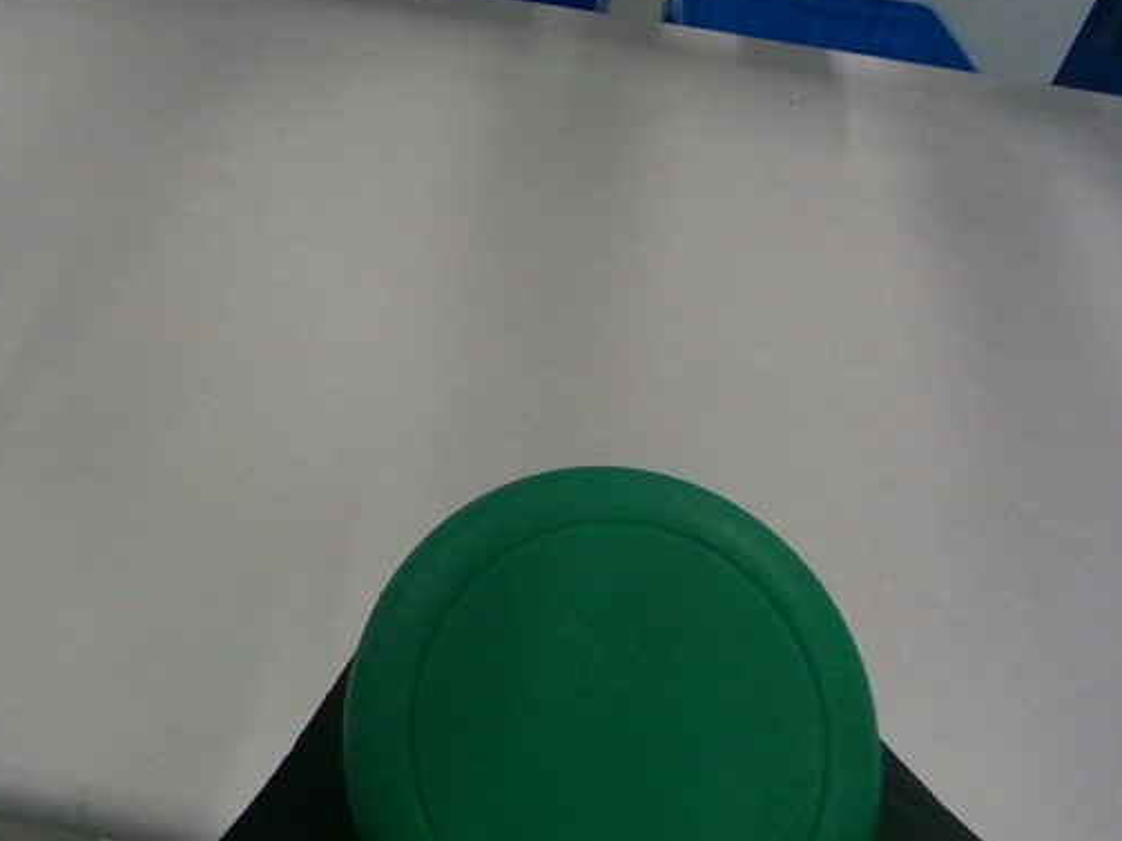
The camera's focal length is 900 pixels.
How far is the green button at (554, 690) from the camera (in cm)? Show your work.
Actual size: about 3.8 cm
Opposite edges: (351, 690), (868, 690)
Size in the image = 868 - 351 = 517 px
Depth = focal length * actual size / size in the image = 900 * 3.8 / 517 = 6.6 cm
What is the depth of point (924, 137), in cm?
49.7
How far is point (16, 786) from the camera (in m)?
0.248
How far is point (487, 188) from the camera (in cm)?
43.9
